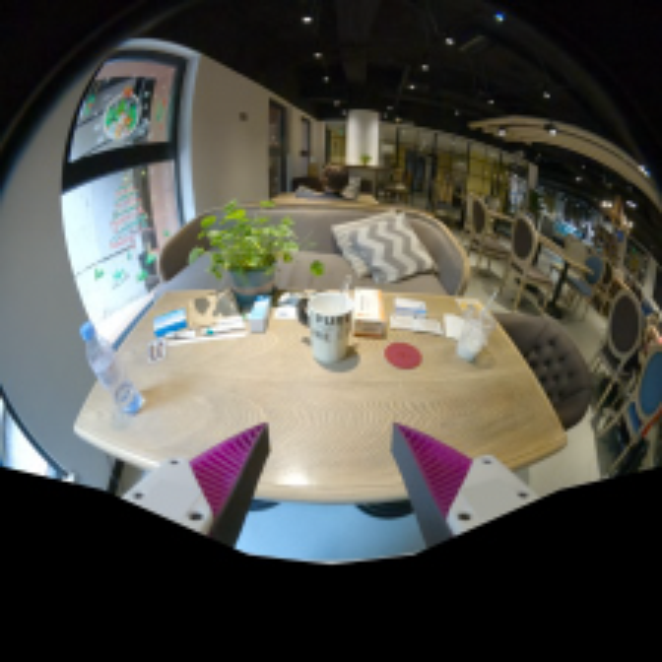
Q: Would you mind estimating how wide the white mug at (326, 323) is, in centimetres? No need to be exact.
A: 8 cm.
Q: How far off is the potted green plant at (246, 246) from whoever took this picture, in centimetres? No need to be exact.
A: 62 cm.
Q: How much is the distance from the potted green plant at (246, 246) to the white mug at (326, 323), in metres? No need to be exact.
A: 0.32 m.
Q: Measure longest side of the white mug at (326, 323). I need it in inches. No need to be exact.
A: 6 in.
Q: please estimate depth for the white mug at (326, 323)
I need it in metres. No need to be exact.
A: 0.49 m.
